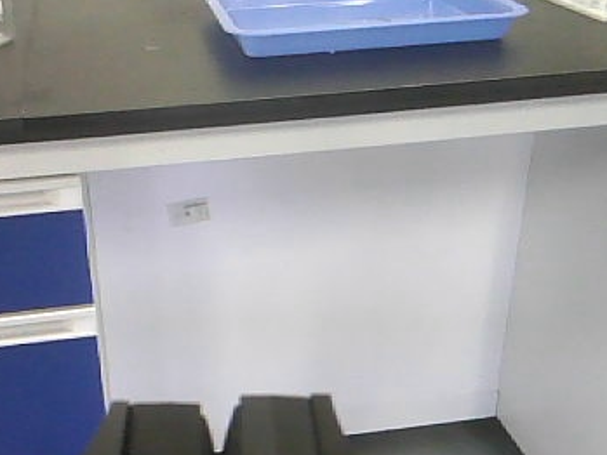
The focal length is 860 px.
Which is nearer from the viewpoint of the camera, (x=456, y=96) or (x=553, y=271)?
(x=456, y=96)

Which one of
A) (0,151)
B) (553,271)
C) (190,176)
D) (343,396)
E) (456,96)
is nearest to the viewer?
(0,151)

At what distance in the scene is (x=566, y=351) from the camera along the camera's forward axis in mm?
1277

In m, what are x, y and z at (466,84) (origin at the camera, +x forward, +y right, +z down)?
(0.830, 0.152, -0.134)

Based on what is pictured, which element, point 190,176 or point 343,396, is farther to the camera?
point 343,396

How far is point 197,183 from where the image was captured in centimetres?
120.3

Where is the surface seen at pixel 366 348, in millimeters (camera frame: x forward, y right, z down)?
(1401, 100, 196)

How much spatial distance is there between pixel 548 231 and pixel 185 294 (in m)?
0.538

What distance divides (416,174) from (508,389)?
42.8cm

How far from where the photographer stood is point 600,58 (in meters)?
0.894

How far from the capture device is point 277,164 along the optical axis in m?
1.222

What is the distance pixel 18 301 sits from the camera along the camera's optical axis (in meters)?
0.830

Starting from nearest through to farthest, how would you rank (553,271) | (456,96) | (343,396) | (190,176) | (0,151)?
(0,151) < (456,96) < (190,176) < (553,271) < (343,396)

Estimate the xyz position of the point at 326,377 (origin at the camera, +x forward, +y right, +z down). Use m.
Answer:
(1.408, 0.036, 0.246)

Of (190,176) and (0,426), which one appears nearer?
(0,426)

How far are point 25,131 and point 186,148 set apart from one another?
14.8 centimetres

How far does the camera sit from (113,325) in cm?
127.0

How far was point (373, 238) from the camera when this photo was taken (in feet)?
4.317

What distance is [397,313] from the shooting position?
138.7 cm

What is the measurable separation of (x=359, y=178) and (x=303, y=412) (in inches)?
45.85

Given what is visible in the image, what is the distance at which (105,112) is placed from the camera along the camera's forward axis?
75.6 cm

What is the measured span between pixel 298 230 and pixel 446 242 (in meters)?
0.238

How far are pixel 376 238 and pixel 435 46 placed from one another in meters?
0.437
